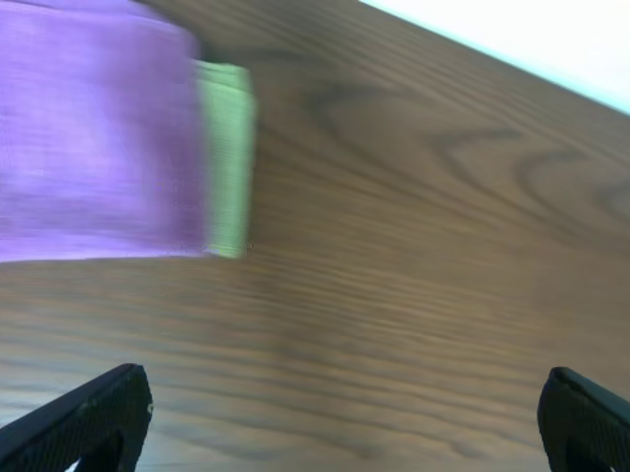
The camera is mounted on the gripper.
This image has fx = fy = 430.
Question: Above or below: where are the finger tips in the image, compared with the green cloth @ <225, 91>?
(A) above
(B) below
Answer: B

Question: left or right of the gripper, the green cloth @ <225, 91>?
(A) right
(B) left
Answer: B

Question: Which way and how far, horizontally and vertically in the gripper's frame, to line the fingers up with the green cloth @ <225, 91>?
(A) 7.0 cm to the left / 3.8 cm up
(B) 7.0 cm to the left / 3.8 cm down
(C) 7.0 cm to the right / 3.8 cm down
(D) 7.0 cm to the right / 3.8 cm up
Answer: A

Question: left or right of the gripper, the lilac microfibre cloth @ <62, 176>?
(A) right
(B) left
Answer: B

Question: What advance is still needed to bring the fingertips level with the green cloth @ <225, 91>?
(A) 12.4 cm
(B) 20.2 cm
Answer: B

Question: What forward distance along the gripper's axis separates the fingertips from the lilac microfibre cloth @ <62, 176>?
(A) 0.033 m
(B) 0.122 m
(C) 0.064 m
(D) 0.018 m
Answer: B

